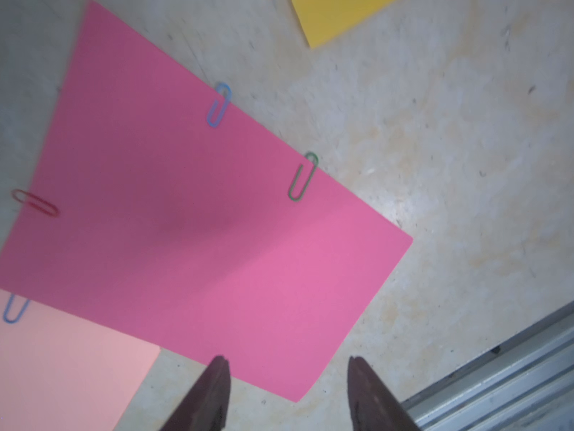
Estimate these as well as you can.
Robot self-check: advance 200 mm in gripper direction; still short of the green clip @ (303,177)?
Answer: no
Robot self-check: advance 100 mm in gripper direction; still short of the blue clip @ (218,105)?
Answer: no
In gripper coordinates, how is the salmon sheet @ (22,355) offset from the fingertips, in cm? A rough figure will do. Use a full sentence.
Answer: You'd move 16 cm to the left, 4 cm down and 4 cm forward.
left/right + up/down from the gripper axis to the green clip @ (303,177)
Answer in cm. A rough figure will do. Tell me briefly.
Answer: It's 1 cm to the right and 5 cm up.
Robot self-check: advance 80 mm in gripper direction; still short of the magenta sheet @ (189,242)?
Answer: no
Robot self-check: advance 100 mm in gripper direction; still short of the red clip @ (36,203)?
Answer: no
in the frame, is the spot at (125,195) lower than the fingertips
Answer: No.
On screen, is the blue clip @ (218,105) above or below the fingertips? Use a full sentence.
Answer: In the 2D image, the blue clip @ (218,105) is above the fingertips.
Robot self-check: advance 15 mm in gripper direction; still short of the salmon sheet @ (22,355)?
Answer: yes
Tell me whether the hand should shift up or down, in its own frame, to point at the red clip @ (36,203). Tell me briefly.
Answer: Move the gripper up.
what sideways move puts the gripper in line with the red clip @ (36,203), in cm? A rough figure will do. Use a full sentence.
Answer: The left-right offset of the red clip @ (36,203) with respect to the end effector is 13 cm to the left.
